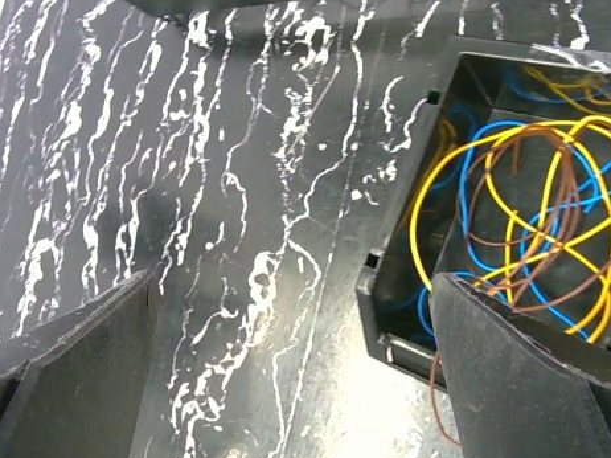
Prompt: Estimate the depth separation of the surface at (143, 436) relative to the surface at (583, 303).
A: 8 centimetres
B: 15 centimetres
C: 4 centimetres
D: 31 centimetres
Response: B

Prompt: Estimate the depth separation of the surface at (406, 445) relative to the surface at (483, 335).
A: 74 centimetres
B: 49 centimetres
C: 21 centimetres
D: 32 centimetres
Response: C

Prompt: Estimate the depth separation of the surface at (478, 150) relative to the surface at (50, 407).
A: 12 centimetres
B: 23 centimetres
Response: B

Prompt: From this vantage point, how far off is the surface at (142, 176)?
A: 101 centimetres
B: 49 centimetres
Response: B

Prompt: Estimate how far the surface at (143, 436) lies from the surface at (483, 335) in the physical scene.
A: 14 centimetres
B: 23 centimetres
C: 40 centimetres
Response: C

Prompt: How far is it from the surface at (142, 176) over to the surface at (50, 407)?
A: 25 centimetres
B: 42 centimetres
Response: B

Prompt: How far would I have to move to get from the surface at (583, 303) to the surface at (406, 445) in a straight line?
A: 13 centimetres
B: 28 centimetres
Response: A

